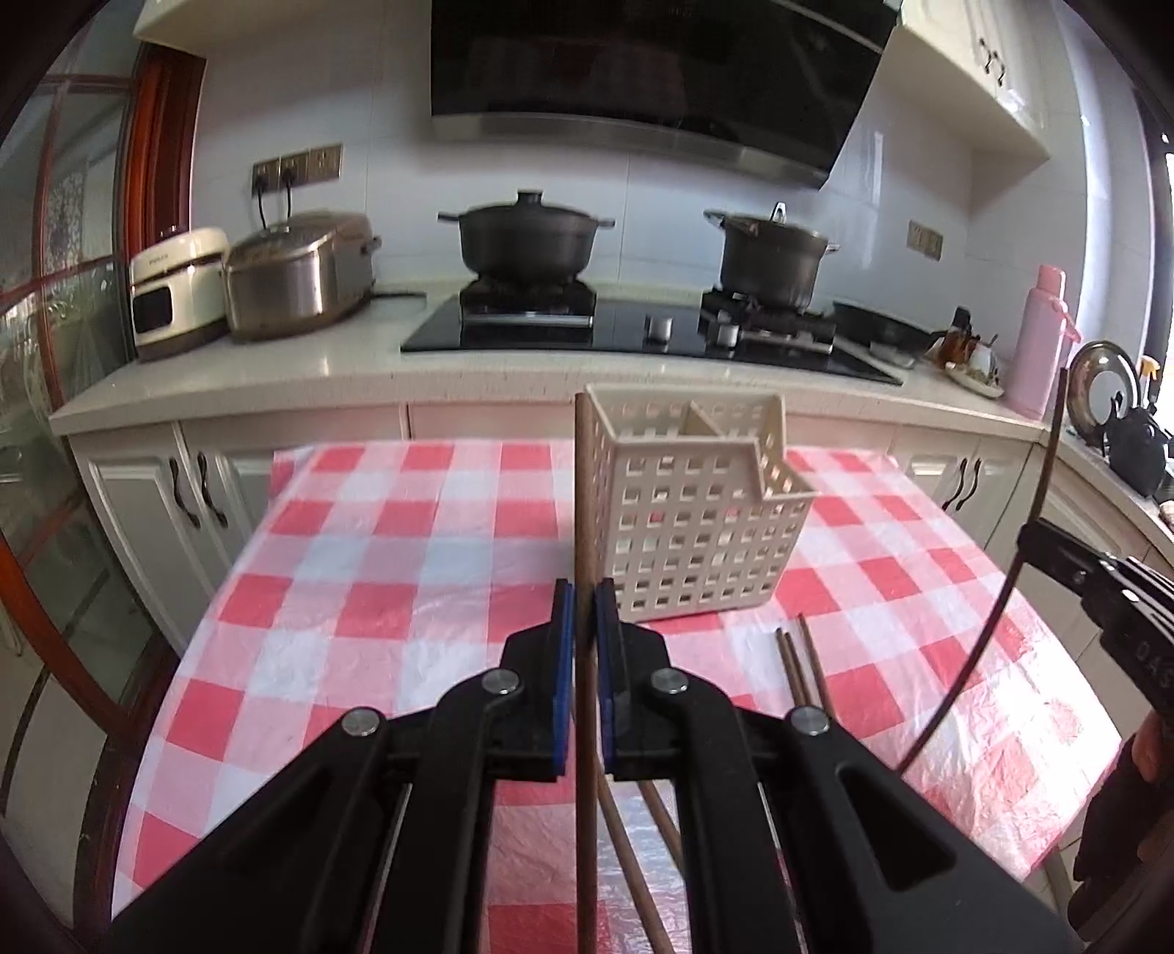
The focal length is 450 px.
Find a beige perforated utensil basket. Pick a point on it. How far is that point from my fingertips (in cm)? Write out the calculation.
Where the fingertips would meet: at (584, 601), depth ~ 13.1 cm
Beige perforated utensil basket: at (698, 501), depth ~ 25.7 cm
Forward = object depth - fingertip depth = 25.7 - 13.1 = 12.6 cm
Right of the fingertips ~ 6.6 cm
Down from the fingertips ~ -2.4 cm
Total distance = sqrt(forward**2 + right**2 + down**2) = sqrt(12.6**2 + 6.6**2 + (-2.4)**2) = 14.4 cm
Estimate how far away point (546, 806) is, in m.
0.193
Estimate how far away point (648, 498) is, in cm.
24.9
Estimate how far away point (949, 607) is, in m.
0.320
